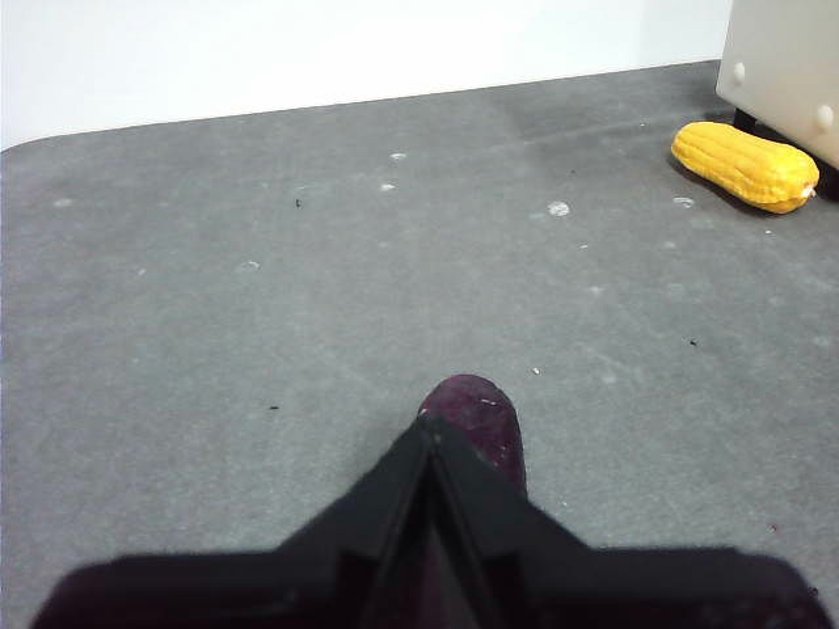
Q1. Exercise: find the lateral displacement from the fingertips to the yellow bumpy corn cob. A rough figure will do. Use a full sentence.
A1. In the left-right direction, the yellow bumpy corn cob is displaced from the claw by 23 centimeters right.

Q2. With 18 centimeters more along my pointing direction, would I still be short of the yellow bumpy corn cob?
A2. Yes.

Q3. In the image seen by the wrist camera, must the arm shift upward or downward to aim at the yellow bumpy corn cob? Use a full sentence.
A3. To be aimed dead at the yellow bumpy corn cob, I should move in my camera view up.

